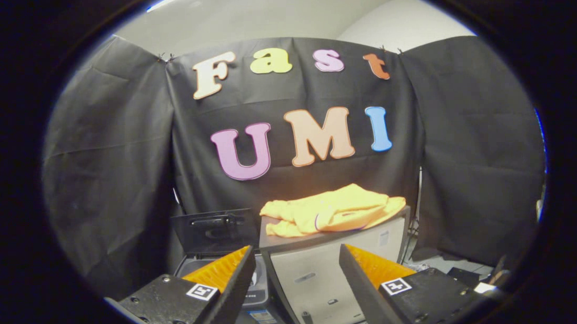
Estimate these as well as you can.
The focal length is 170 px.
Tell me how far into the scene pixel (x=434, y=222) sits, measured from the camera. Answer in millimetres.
885

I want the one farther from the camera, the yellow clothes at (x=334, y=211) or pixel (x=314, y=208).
pixel (x=314, y=208)

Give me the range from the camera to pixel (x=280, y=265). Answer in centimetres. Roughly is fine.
30

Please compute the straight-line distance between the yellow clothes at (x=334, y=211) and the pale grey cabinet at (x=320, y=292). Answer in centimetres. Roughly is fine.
28

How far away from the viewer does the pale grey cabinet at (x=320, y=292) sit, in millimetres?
325

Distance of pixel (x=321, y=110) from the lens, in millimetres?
816

